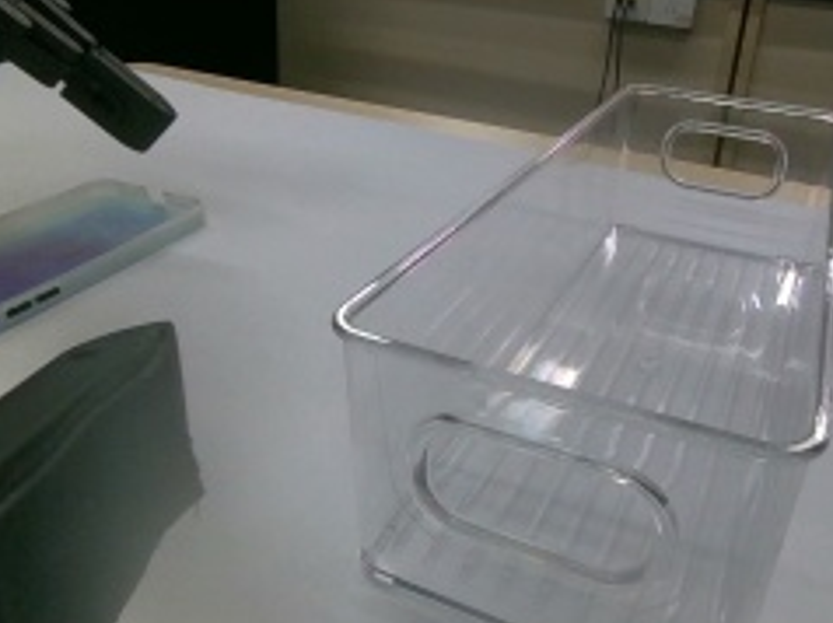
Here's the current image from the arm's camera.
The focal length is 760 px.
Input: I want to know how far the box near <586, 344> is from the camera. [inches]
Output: 11.4 in from the camera.
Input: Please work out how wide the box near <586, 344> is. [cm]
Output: 9.9 cm or so.
